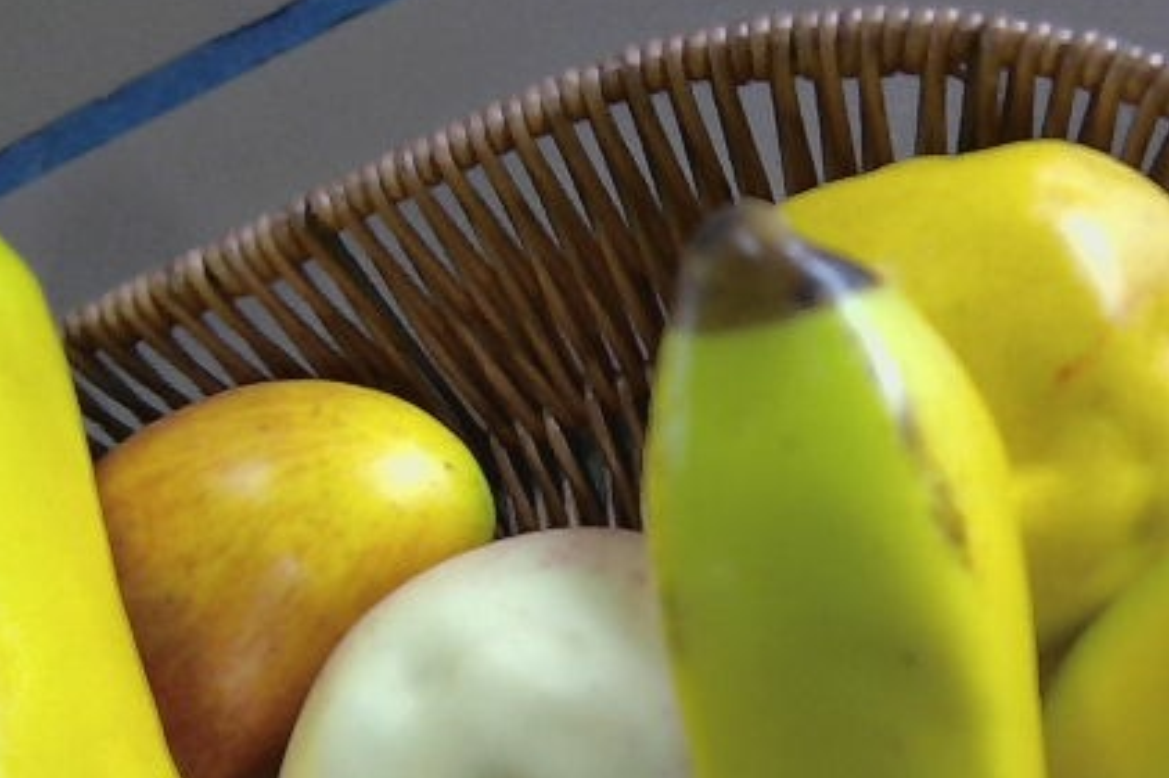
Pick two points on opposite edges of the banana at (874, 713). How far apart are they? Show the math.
Physical size ≈ 2.8 cm
Edges: (693, 747), (1033, 684)
Apparent size = √((1033 - 693)² + (747 - 684)²) = 346 px
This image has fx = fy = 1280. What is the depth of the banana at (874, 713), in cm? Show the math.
Distance from the camera = focal length · physical size / apparent size = 1280 · 2.8 / 346 = 10.4 cm
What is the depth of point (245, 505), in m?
0.18
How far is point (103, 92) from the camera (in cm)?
27.0
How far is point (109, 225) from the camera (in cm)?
26.7
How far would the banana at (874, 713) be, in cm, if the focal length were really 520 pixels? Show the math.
Distance from the camera = focal length · physical size / apparent size = 520 · 2.8 / 346 = 4.2 cm
